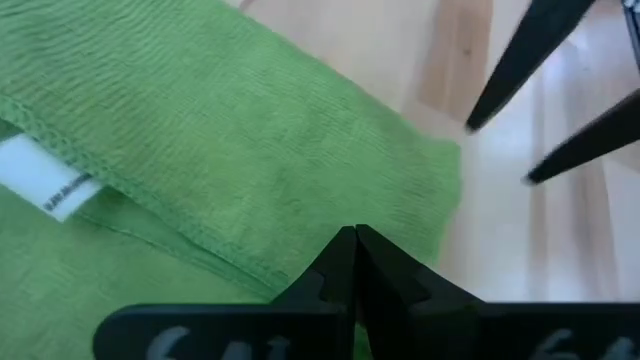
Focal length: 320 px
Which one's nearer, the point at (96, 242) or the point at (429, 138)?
The point at (96, 242).
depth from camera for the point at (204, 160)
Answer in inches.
About 4.3 inches.
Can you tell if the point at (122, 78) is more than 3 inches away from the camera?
Yes.
